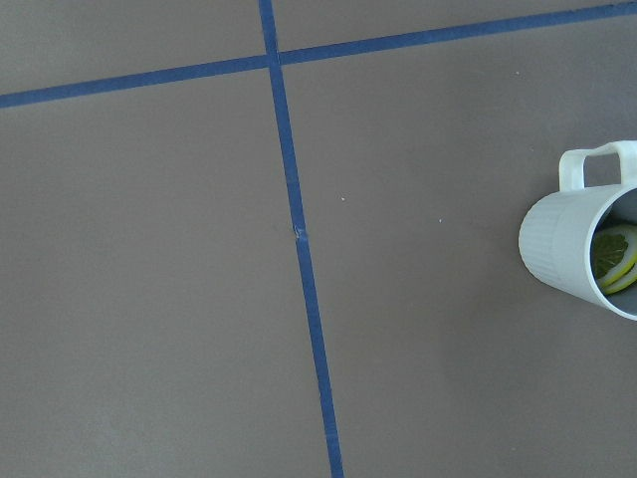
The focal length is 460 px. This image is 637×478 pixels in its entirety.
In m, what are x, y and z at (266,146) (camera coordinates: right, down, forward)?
(-0.041, -0.074, 0.360)

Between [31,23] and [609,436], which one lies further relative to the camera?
[609,436]

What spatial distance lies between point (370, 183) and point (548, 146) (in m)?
0.143

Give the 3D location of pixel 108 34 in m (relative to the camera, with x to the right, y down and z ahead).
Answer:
(-0.161, -0.159, 0.353)

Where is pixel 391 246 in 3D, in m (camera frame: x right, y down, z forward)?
(0.058, 0.004, 0.367)

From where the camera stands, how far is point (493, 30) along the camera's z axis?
1.171 ft

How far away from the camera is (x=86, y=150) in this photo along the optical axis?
35.8 centimetres

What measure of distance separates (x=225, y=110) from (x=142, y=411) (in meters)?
0.249

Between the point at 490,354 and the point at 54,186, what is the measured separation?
1.211 ft

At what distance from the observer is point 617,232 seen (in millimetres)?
333

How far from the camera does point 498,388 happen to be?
37.5cm

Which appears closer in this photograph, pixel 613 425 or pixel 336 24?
pixel 336 24

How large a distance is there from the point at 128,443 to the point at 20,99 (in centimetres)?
28.4

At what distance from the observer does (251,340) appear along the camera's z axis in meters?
0.370

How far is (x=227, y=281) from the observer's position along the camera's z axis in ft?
1.202

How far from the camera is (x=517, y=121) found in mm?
362

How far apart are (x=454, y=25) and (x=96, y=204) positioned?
31.0cm

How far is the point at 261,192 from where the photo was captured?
0.362 meters

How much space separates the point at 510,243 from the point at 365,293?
0.121 metres

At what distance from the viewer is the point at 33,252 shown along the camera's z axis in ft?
1.190
